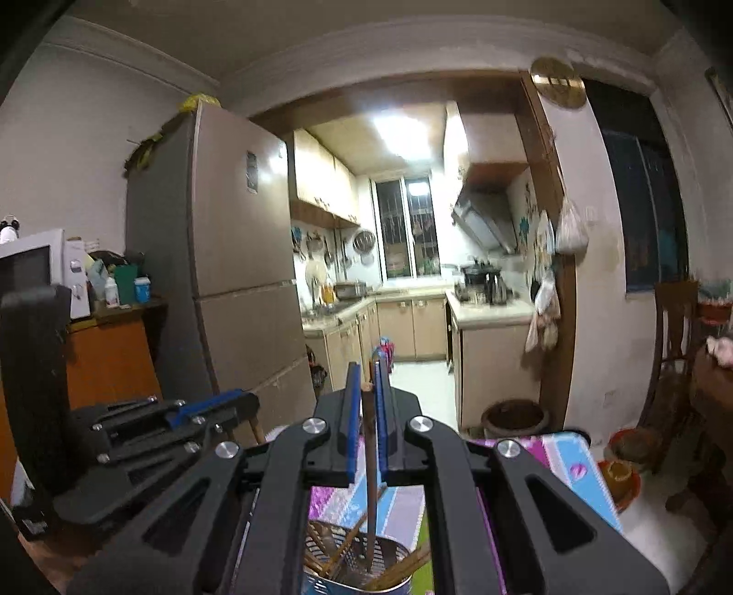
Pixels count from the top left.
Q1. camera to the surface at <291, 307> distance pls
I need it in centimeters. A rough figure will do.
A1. 121 cm.

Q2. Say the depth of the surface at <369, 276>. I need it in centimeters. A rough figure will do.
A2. 351 cm.

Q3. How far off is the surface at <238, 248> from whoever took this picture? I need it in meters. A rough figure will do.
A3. 0.91 m.

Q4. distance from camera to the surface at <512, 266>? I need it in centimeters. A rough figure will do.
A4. 212 cm.

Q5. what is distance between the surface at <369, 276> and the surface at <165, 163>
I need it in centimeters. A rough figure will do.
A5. 288 cm.

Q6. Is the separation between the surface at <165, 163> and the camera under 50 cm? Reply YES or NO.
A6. NO.

